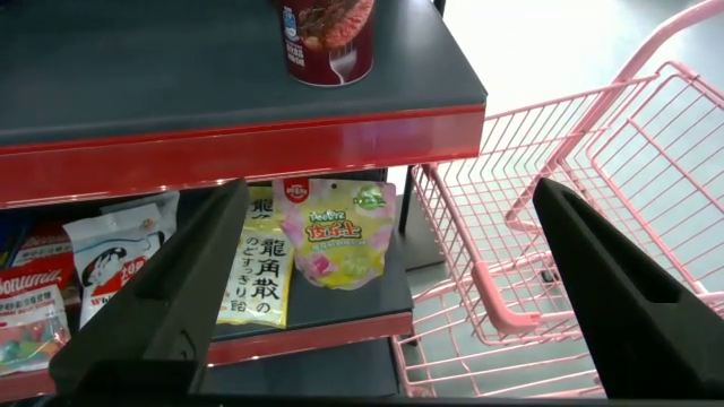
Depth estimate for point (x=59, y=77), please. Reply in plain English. 27.6 cm from the camera.
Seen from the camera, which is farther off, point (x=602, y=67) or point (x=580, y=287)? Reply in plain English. That would be point (x=602, y=67).
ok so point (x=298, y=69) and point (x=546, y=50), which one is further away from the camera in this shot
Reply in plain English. point (x=546, y=50)
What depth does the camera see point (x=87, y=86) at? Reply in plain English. The camera is 27.0 cm from point (x=87, y=86).
